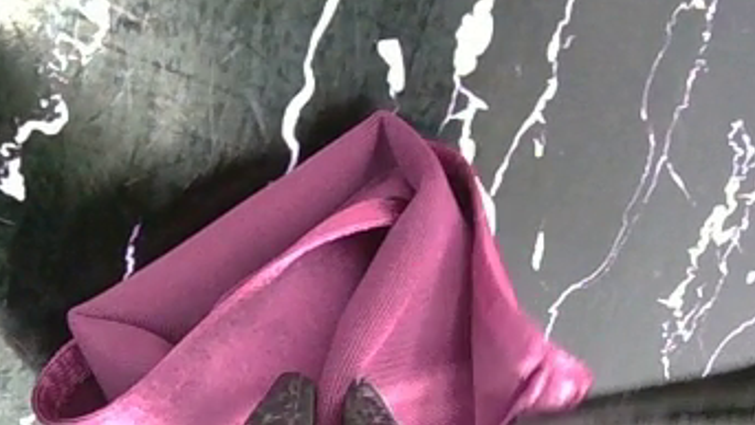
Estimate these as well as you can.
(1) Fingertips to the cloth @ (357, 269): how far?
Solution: 2.3 centimetres
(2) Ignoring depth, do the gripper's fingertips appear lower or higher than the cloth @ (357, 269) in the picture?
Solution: lower
